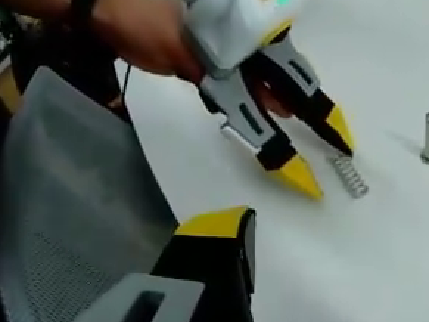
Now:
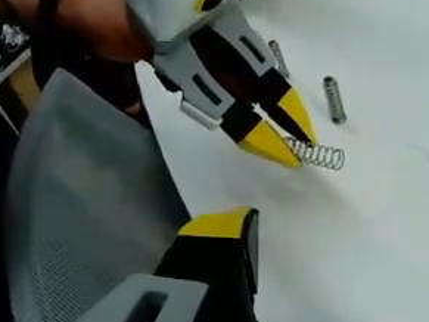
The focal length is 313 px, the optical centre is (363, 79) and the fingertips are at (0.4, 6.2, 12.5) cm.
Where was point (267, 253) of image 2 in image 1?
[263, 252]
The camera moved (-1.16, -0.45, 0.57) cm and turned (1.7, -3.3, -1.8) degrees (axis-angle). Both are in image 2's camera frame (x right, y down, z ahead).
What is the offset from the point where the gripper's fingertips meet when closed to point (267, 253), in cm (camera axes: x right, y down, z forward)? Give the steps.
In image 1: (263, 252)
Lens distortion: too large to triangulate
Depth by eye ≈ 23.1 cm
Right of the camera ≈ -8.2 cm
Down from the camera ≈ 15.0 cm
Offset = (right, down, depth) - fingertips = (-8.2, 15.0, 23.1) - (0.4, 6.2, 12.5) = (-8.6, 8.8, 10.6) cm
If I closed now, would that point be between the fingertips? no
